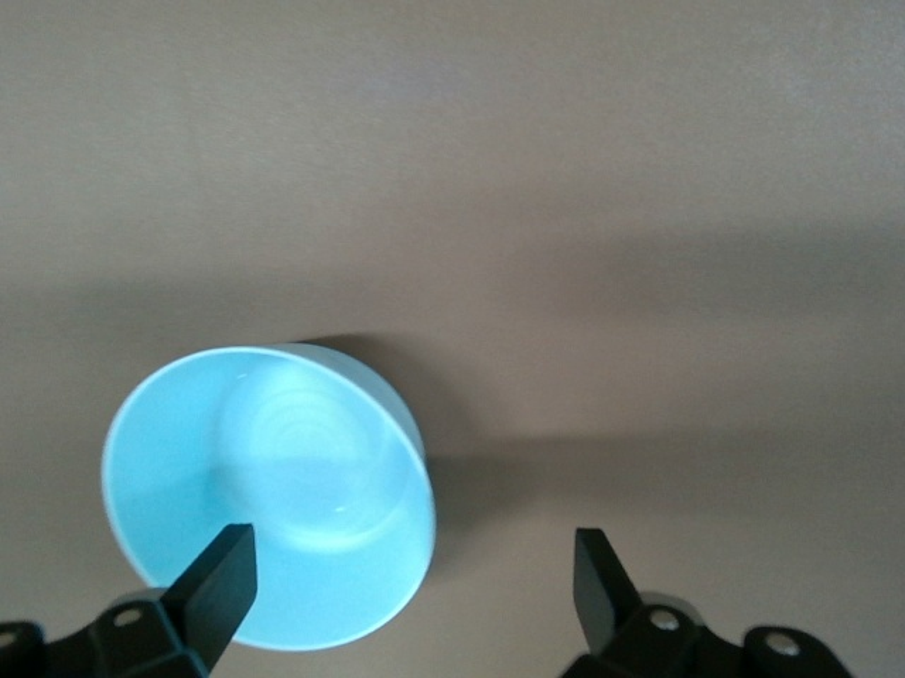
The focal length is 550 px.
Tell me how to nudge the arm so it's aiming right at the blue bowl at pixel x=287, y=438. [centimeters] Number only. Count left and up as positive.
[+5.8, +1.2]
Still short of the blue bowl at pixel x=287, y=438 after the jaws advance 5 cm straight ahead? True or false?
True.
